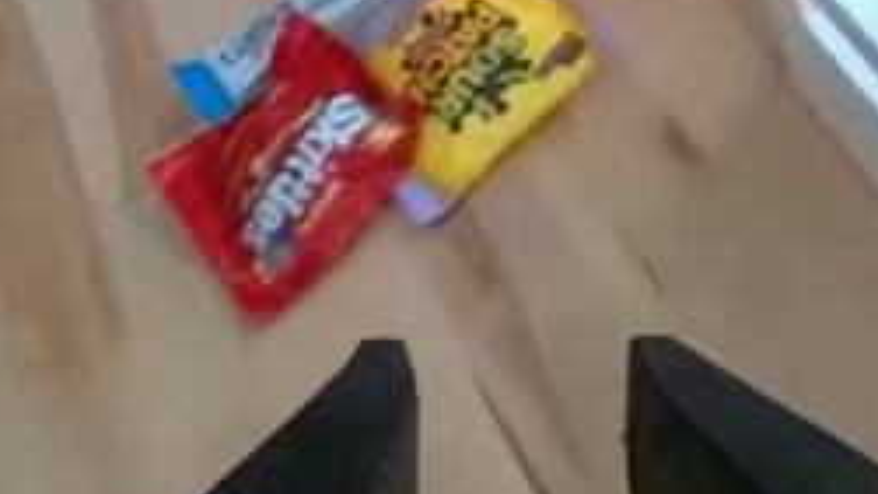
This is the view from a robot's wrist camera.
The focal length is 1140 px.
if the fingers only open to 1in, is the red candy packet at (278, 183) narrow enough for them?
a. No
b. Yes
a. No
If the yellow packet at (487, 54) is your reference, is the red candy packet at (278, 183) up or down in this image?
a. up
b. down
b. down
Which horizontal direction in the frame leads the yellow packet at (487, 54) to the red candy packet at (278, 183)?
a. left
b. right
a. left
